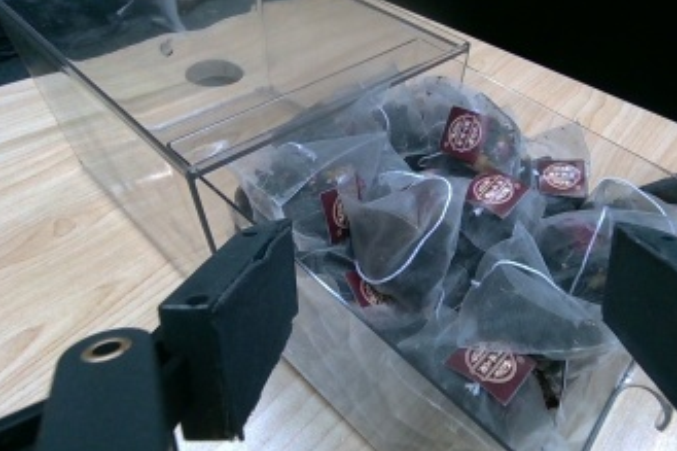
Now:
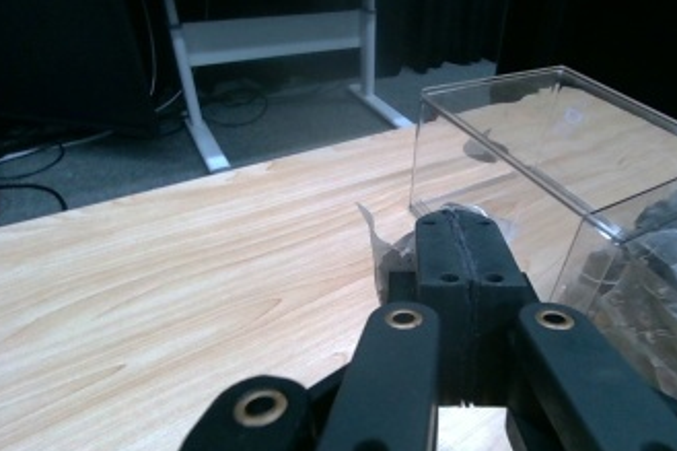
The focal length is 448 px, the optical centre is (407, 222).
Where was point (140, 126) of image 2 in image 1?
out of view
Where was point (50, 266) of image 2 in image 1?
out of view
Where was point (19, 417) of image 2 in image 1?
out of view
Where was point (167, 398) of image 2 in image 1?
out of view
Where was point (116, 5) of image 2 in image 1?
out of view
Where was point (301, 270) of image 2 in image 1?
out of view
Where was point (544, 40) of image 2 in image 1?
out of view
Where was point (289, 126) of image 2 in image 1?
hidden
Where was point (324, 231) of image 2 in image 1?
out of view
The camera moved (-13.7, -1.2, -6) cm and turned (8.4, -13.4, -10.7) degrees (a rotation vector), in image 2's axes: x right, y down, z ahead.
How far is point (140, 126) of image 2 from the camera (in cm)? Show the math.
In image 1: out of view, so can't triangulate
Depth by eye ≈ 141.1 cm
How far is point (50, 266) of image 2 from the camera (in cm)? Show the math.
In image 1: out of view, so can't triangulate
Depth by eye ≈ 31.5 cm
